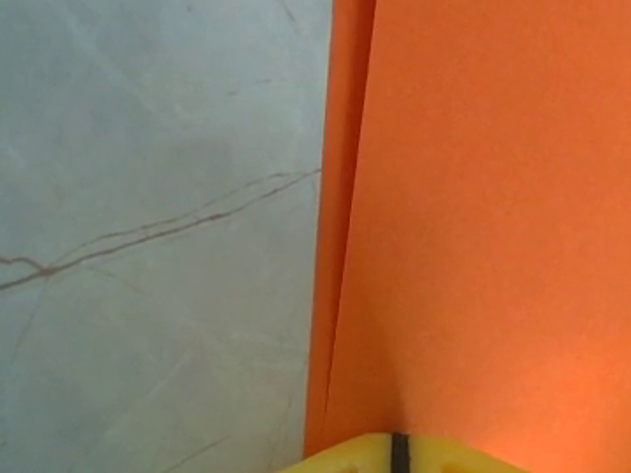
Calculate the distance from the surface at (406, 125) to the surface at (123, 118). Tell me briefly.
=> The surface at (406, 125) and the surface at (123, 118) are 1.2 inches apart.
How far into the scene is the surface at (596, 338), counting from the camera? Tell me briefly.
=> The z-distance from the camera to the surface at (596, 338) is 4.0 inches.
How far back from the lens is the surface at (74, 440)? Tell me briefly.
=> The surface at (74, 440) appears at a camera distance of 3.0 inches.
Judge whether the surface at (496, 461) lies more than 5.4 inches away from the camera. True or false?
=> false
How far is it from the surface at (491, 468) over to the surface at (74, 440)? Tell me briefly.
=> As the crow flies, the surface at (491, 468) to the surface at (74, 440) is 1.8 inches.
How far is the surface at (491, 468) from me, looking through this camera? Tell me briefly.
=> From the viewpoint of this photo, the surface at (491, 468) is 3.1 inches away.
depth of the surface at (406, 125)
Tell me briefly.
=> In camera coordinates, the surface at (406, 125) has a depth of 3.1 inches.
